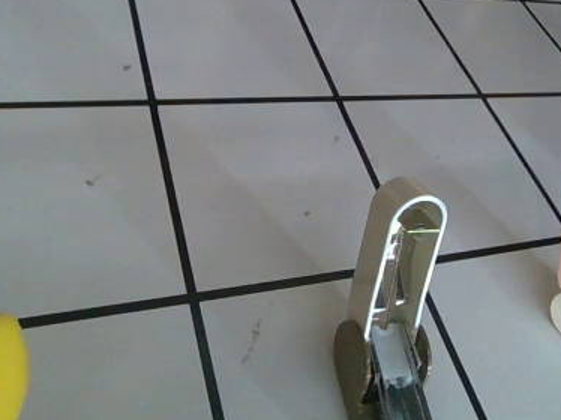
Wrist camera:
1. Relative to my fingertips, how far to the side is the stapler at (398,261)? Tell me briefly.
3.4 cm to the right or so.
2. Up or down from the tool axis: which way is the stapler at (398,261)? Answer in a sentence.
Shift down.
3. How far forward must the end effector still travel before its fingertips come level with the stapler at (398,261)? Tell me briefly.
9.1 cm more.
